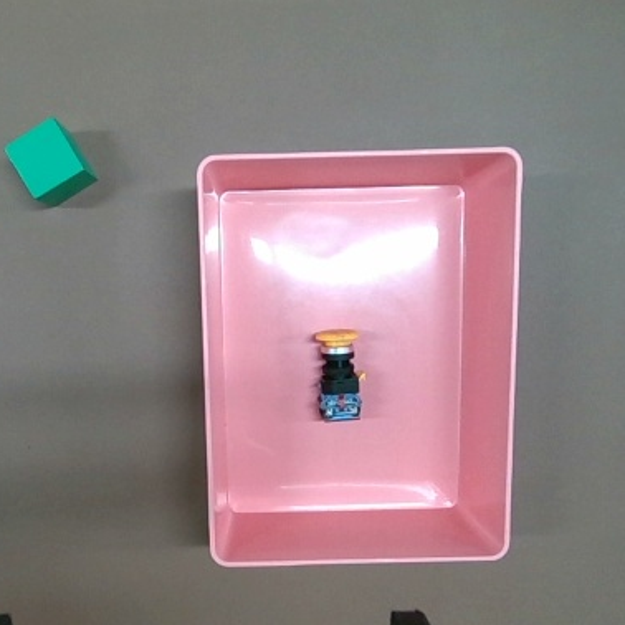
### If arms enter from the left and right edges of the photo and the nearer arm always does the grasp, should the left arm take the green cube seen at (50, 161)?
yes

### Where, right or left, would the green cube seen at (50, 161) be in a top-bottom flipped copy of the picture?
left

